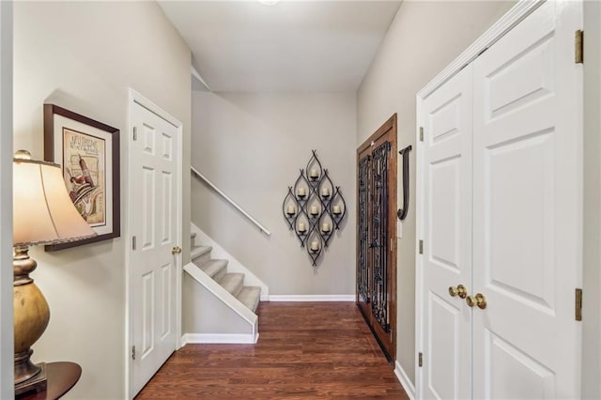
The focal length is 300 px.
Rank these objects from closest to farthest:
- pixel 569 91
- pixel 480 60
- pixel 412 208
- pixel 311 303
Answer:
pixel 569 91
pixel 480 60
pixel 412 208
pixel 311 303

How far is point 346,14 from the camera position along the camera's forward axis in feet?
7.71

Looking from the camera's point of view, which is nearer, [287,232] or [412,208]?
[412,208]

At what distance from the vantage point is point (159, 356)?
238cm

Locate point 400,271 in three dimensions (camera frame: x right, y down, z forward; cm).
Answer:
(75, 54, 227)

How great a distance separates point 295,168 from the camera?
4.11 m

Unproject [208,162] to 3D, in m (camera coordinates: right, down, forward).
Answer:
(-1.25, -0.50, 4.11)

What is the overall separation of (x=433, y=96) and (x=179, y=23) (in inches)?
81.4

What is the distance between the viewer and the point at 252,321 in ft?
9.40

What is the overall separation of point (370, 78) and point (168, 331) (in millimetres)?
3148

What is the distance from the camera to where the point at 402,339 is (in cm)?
222

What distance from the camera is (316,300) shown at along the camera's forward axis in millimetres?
4078

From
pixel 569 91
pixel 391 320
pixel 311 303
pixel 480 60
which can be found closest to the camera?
pixel 569 91

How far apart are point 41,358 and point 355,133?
3716 millimetres

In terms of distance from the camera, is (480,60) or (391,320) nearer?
(480,60)

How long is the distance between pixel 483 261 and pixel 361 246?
253 cm

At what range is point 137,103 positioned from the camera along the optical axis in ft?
6.70

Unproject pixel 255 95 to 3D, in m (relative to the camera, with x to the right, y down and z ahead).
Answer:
(-0.60, -1.41, 4.09)

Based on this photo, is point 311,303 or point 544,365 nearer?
point 544,365

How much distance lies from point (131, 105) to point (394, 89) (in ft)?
6.29

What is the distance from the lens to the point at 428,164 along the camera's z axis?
1.81 m

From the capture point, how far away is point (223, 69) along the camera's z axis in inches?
131

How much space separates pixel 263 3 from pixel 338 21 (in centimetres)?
63
